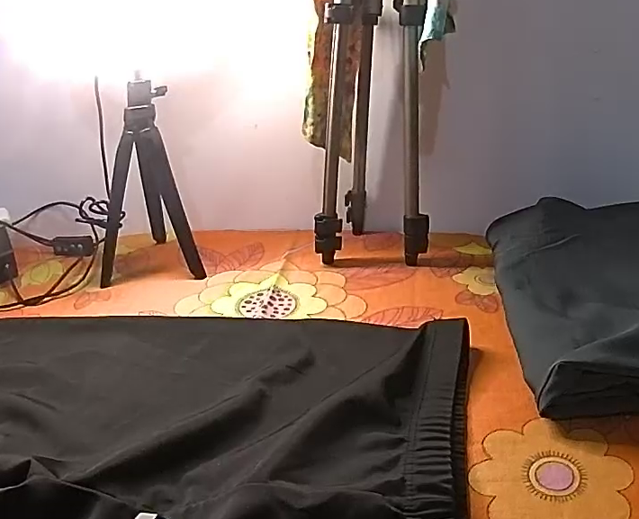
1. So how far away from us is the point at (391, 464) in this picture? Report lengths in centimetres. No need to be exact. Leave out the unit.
29
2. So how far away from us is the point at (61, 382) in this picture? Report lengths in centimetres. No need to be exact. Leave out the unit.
40
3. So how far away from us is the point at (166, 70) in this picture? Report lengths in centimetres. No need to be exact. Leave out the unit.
60
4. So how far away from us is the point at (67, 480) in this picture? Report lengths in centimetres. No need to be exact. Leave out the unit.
27
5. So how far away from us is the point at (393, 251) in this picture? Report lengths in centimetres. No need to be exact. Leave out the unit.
60
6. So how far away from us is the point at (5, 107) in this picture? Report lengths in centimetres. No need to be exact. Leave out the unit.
64
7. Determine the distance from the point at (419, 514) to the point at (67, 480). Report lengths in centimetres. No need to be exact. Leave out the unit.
19
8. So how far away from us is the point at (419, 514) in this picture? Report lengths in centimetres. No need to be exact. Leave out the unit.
26
